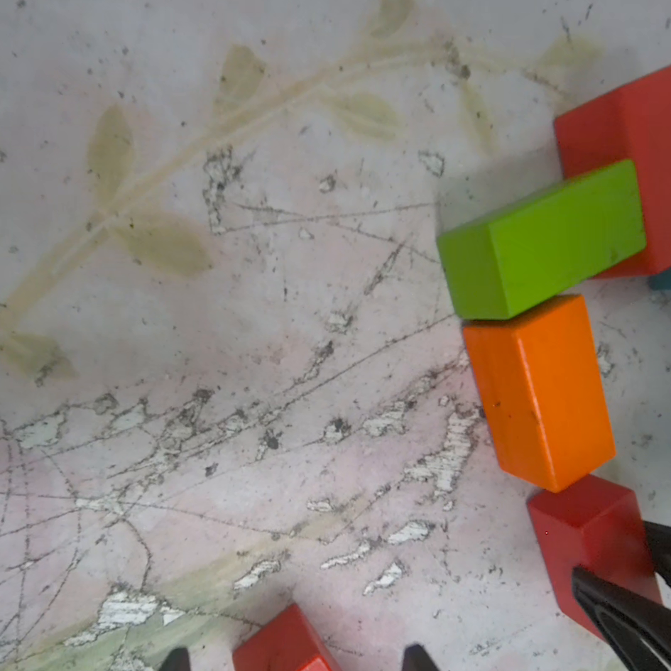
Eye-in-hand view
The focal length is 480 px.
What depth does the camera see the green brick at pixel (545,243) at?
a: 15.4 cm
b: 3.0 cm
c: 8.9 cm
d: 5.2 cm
a
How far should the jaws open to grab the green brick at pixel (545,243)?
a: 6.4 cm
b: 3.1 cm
b
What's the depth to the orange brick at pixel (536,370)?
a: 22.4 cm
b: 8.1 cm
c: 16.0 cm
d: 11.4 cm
c
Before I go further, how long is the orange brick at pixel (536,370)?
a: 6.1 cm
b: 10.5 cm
a
